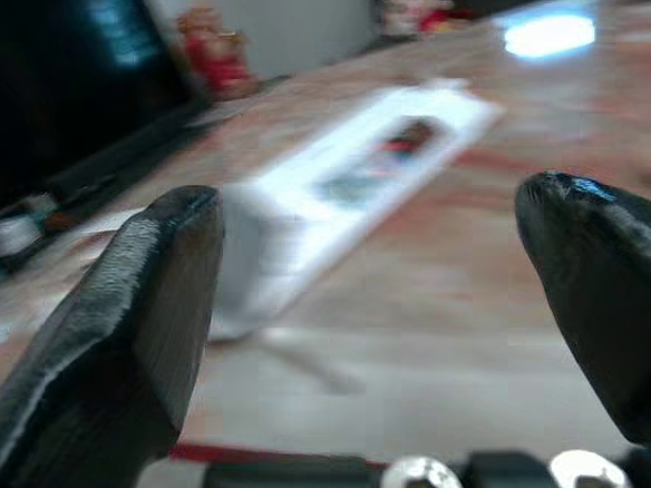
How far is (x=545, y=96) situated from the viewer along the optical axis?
0.40 m

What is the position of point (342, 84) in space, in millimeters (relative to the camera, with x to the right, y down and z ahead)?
(28, -265, 743)

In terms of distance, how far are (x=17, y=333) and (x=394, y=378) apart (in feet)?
0.97

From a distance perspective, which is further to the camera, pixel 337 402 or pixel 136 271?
pixel 337 402

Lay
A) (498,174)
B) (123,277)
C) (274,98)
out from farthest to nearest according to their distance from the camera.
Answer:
1. (274,98)
2. (498,174)
3. (123,277)

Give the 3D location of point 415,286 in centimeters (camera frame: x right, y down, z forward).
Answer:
(4.6, 2.2, 23.5)

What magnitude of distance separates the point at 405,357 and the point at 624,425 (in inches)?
5.08

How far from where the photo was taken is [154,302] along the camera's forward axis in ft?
0.20

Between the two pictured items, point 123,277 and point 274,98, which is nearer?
point 123,277

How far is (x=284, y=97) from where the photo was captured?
77.2cm

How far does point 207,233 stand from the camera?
0.09m

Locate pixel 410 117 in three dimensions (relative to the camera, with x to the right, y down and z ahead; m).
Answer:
(0.070, -0.104, 0.369)

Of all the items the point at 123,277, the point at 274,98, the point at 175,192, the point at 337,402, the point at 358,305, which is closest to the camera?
the point at 123,277

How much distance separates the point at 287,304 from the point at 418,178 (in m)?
0.14

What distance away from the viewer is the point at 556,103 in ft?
1.24

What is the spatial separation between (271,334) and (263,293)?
22 mm

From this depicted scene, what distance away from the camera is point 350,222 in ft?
0.96

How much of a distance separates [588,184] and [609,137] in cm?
27.2

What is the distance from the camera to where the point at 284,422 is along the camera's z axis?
0.19m

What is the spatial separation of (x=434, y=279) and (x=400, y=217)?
0.07m

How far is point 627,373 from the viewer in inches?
2.69

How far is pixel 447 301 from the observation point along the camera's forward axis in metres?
0.22

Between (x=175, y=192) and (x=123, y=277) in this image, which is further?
(x=175, y=192)
